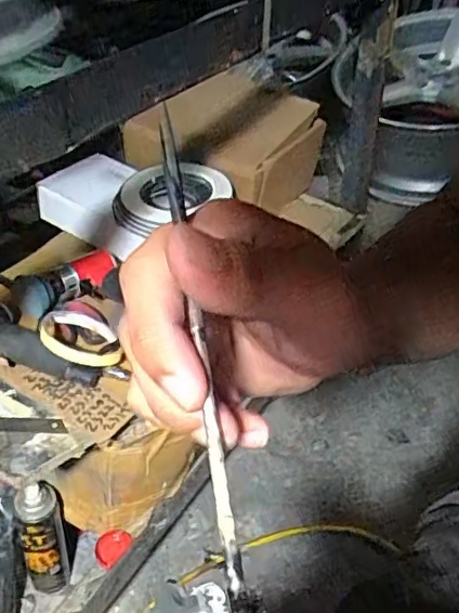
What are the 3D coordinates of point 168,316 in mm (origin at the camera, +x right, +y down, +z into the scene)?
(-19, 3, 180)

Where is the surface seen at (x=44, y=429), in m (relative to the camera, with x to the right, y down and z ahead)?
(-0.177, 0.118, 0.562)

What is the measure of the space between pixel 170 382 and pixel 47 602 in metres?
0.725

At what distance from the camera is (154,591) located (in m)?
0.780

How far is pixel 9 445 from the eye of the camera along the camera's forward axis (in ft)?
1.778

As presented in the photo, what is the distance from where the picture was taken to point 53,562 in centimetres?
72.6

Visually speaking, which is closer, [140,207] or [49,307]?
[49,307]

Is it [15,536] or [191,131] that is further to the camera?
[191,131]

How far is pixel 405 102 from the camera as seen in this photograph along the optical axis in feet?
5.069

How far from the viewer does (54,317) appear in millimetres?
628

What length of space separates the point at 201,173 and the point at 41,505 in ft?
1.461

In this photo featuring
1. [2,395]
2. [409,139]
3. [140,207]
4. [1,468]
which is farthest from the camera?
[409,139]

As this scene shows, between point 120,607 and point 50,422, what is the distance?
1.108 ft

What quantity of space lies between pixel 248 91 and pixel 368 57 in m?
0.175

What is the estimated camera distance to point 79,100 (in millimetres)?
406

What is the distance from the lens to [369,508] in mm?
899

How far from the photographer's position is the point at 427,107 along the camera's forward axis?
1526mm

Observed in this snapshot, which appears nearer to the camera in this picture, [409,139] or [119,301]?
[119,301]

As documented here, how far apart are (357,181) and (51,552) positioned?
766 millimetres

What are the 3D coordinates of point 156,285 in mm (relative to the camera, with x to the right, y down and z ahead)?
(-22, -6, 183)

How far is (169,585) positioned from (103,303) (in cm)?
38.4

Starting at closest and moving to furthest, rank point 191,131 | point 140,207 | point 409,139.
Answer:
1. point 140,207
2. point 191,131
3. point 409,139

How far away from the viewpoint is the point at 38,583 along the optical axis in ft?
2.509
